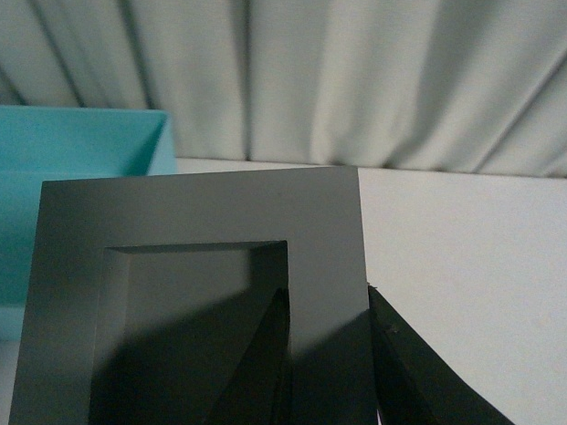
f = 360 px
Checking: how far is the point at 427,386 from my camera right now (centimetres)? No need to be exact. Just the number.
6

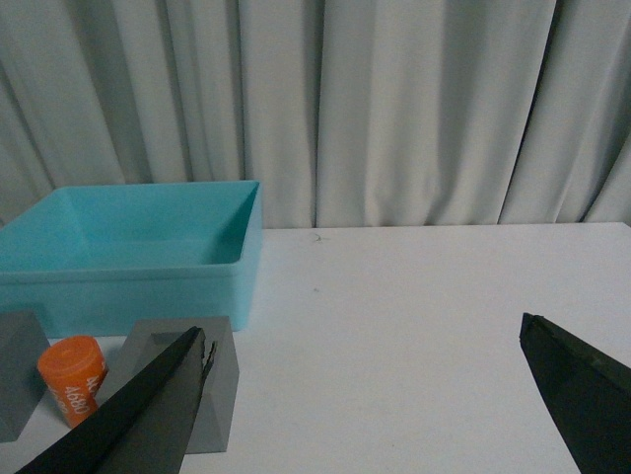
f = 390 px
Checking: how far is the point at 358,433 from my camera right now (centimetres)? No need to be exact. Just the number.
36

